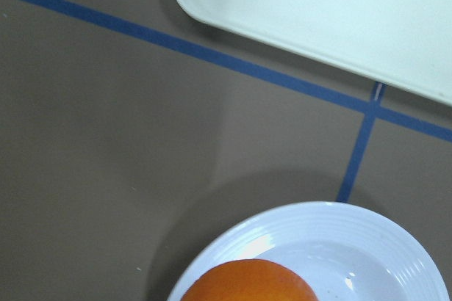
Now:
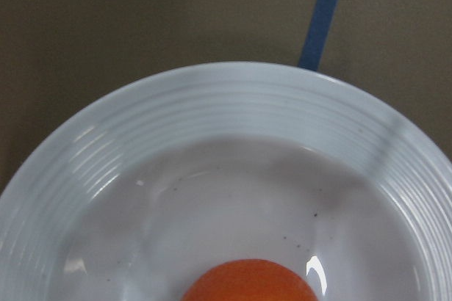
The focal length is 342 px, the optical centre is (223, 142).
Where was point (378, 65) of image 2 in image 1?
[386, 187]
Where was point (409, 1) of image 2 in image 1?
[404, 149]
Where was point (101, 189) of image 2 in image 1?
hidden
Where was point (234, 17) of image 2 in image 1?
[303, 158]
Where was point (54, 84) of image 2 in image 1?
[194, 197]
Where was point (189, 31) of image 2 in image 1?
[277, 166]
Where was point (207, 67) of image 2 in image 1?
[303, 204]
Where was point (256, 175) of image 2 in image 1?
[319, 257]
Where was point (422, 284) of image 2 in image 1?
out of view
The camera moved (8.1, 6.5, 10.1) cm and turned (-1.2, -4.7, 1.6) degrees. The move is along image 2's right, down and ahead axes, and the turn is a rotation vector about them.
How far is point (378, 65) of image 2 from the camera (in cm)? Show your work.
In image 1: (386, 187)
Lens distortion: small
With the camera's turn undone = (386, 187) rotated by (1.2, 4.7, -1.6) degrees = (423, 176)
Disparity in y = 176 − 65 = 111 px
Pixels from centre = 176 − 142 = 34 px
Depth = (focal length × move down − pixels from centre × move ahead) / disparity = (342 × 6.5 − 34 × 10.1) / 111 = (2223 − 343.4) / 111 = 1879.6 / 111 = 16.9 cm
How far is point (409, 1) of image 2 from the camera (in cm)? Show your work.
In image 1: (404, 149)
Lens distortion: small
With the camera's turn undone = (404, 149) rotated by (1.2, 4.7, -1.6) degrees = (442, 136)
Disparity in y = 136 − 1 = 135 px
Pixels from centre = 136 − 142 = -6 px
Depth = (focal length × move down − pixels from centre × move ahead) / disparity = (342 × 6.5 − (-6) × 10.1) / 135 = (2223 − (-60.6)) / 135 = 2283.6 / 135 = 16.9 cm
